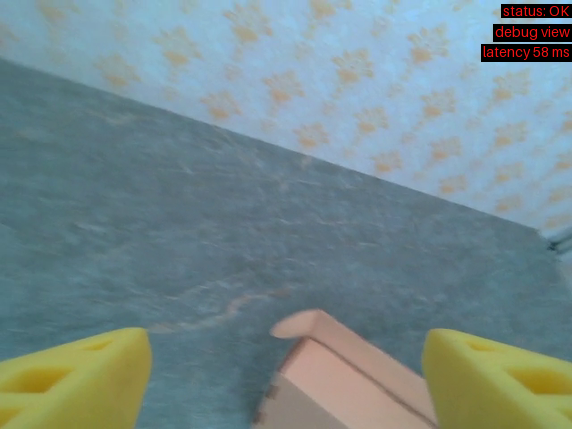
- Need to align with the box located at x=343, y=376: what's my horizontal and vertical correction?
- 43 mm to the right, 150 mm down
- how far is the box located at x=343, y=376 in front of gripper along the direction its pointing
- about 114 mm
